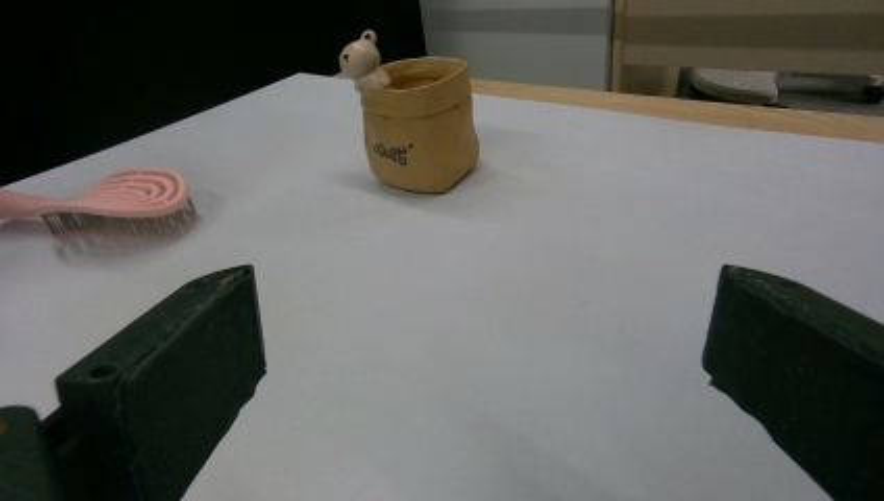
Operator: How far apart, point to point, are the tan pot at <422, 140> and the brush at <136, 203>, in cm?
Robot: 21.7 cm.
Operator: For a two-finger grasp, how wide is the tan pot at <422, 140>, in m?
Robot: 0.074 m.
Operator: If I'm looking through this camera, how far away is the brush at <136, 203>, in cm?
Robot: 33.0 cm.
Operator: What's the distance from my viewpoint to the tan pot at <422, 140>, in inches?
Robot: 11.8 in.
